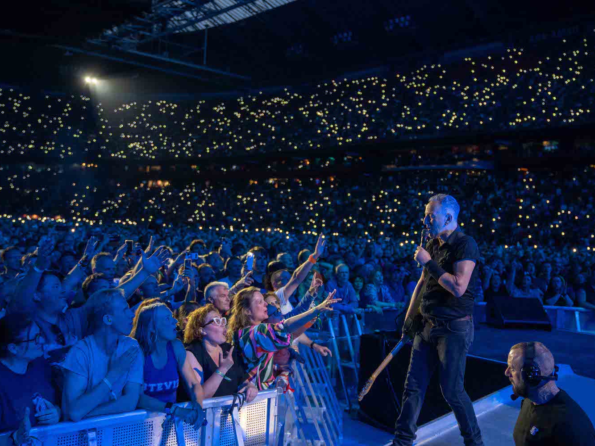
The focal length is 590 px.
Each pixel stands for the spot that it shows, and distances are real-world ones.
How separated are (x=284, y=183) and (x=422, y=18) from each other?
11.2 meters

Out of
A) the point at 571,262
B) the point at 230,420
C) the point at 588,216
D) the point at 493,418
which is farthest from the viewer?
the point at 588,216

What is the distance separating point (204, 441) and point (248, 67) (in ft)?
95.1

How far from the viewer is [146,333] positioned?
141 inches

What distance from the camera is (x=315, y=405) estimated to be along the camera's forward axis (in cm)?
444

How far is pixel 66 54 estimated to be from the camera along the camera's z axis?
27175mm

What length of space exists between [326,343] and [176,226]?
2543 centimetres

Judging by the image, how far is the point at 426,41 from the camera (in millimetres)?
24445

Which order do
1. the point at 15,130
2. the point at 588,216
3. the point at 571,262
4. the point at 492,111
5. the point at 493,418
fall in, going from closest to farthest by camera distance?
the point at 493,418, the point at 571,262, the point at 588,216, the point at 492,111, the point at 15,130

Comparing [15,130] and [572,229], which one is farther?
[15,130]

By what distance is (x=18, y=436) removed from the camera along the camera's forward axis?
2597mm

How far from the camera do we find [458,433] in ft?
13.9

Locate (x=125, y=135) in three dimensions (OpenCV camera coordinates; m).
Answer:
(-10.58, -5.39, 36.30)

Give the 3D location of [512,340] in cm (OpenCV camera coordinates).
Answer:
(276, 151, 763)

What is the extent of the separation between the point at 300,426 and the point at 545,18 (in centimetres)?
2146

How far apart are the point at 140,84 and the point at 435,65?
20.2 m

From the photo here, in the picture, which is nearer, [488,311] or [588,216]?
[488,311]

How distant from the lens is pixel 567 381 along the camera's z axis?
555 centimetres

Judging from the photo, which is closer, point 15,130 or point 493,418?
point 493,418

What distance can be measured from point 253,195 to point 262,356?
26860mm

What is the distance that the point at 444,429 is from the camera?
14.0ft

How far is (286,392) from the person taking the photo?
3.92 m

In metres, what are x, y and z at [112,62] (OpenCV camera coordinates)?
(-9.17, -7.96, 29.33)
